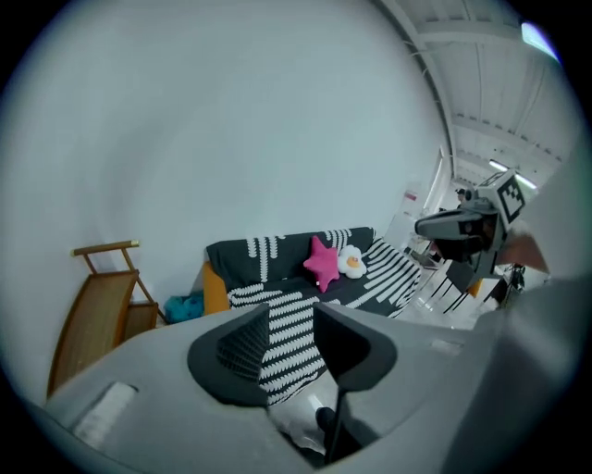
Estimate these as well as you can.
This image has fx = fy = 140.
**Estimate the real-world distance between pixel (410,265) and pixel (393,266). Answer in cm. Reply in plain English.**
Best guess: 17.0 cm.

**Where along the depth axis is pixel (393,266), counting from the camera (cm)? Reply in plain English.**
It's about 124.4 cm away.

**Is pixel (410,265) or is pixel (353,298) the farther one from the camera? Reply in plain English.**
That's pixel (410,265).

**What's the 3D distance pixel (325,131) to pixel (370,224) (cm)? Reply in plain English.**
Estimated: 107.5 cm.

